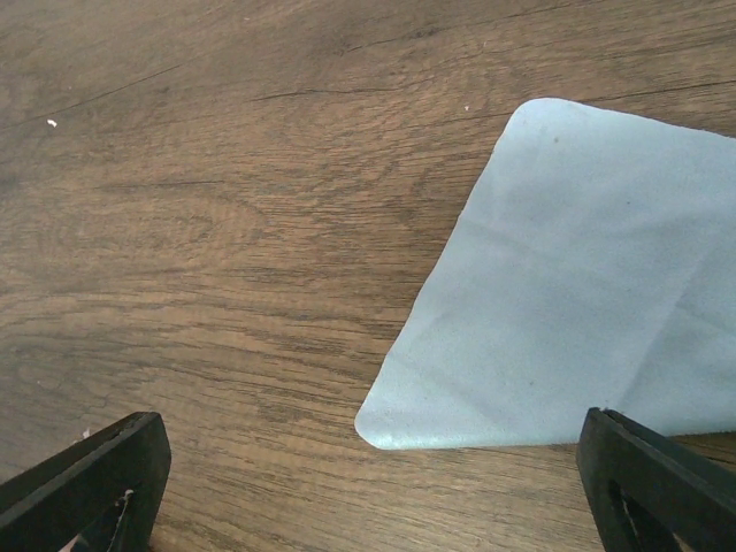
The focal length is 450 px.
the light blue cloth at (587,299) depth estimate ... 14.0cm
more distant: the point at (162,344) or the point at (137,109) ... The point at (137,109)
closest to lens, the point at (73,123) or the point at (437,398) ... The point at (437,398)
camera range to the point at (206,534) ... 18.9cm
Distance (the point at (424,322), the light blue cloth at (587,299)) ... 5.4cm
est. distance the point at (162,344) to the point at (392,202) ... 13.7cm
